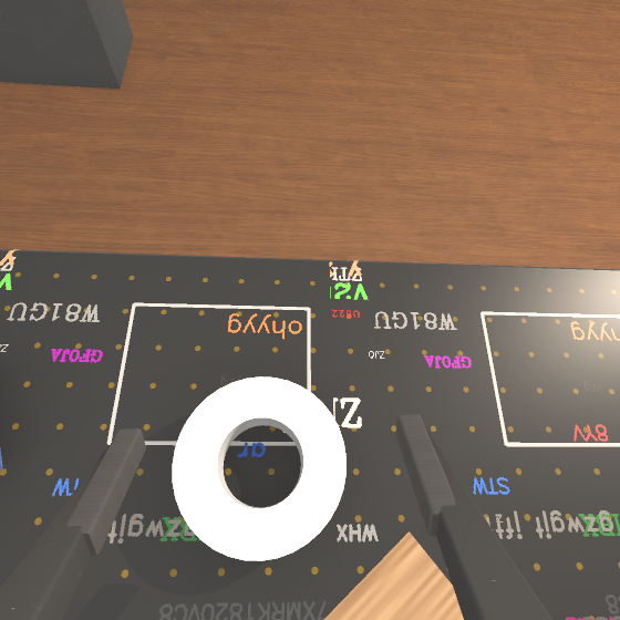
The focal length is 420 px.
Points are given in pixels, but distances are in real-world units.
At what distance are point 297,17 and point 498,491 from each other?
5.711ft

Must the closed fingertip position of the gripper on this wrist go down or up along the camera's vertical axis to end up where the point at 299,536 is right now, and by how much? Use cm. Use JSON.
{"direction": "down", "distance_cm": 4.6}

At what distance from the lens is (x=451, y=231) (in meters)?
1.173

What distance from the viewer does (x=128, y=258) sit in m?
0.210

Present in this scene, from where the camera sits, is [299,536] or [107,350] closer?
[299,536]

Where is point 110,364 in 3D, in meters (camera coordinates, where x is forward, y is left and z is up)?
(0.188, 0.089, -0.024)

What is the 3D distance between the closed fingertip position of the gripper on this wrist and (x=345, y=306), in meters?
0.102

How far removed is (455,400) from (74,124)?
55.47 inches

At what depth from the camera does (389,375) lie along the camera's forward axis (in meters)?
0.195

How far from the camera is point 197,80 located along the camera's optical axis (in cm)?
134.2

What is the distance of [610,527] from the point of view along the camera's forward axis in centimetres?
17.5

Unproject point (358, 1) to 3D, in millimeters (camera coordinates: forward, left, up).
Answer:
(1568, -178, 1142)

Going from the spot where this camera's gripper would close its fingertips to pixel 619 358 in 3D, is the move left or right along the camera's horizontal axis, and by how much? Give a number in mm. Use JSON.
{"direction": "right", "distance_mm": 162}

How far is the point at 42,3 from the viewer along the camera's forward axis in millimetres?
1074

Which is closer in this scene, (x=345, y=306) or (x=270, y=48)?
(x=345, y=306)

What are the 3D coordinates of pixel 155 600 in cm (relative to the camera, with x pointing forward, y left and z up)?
(15.4, 5.6, -10.6)

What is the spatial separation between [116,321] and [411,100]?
142.8 cm

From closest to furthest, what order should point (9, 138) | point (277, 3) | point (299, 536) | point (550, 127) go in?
point (299, 536) < point (9, 138) < point (550, 127) < point (277, 3)

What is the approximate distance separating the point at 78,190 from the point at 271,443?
1.198 metres

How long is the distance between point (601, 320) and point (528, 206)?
1.167m

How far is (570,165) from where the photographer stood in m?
1.308

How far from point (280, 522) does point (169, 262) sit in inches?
5.11

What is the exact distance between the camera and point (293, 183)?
1203 millimetres

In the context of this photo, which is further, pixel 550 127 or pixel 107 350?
pixel 550 127

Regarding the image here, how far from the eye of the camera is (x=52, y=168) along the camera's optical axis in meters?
1.164

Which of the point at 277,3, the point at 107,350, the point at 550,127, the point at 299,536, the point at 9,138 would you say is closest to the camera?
the point at 299,536

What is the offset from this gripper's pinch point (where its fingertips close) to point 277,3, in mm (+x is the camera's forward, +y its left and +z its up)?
(1413, 107, 1139)
